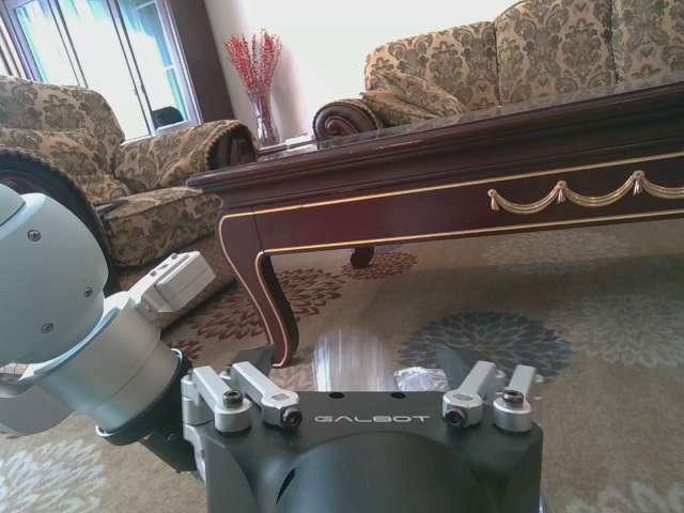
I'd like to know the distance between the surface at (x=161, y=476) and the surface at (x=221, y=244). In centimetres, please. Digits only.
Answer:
48.5
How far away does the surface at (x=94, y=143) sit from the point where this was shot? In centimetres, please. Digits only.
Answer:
170.6
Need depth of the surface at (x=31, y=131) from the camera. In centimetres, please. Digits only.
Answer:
150.5
